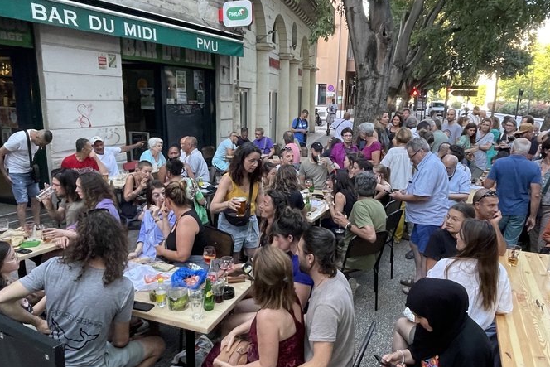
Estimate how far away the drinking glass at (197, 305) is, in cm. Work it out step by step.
Endpoints: (195, 289), (199, 320)
Physical size ≈ 23.3 cm
Size in pixels = √((199 − 195)² + (320 − 289)²) = 31 px
Focal length ≈ 410 px
Depth = focal length × physical size ÷ size in pixels = 410 × 23.3 ÷ 31 = 308.2 cm
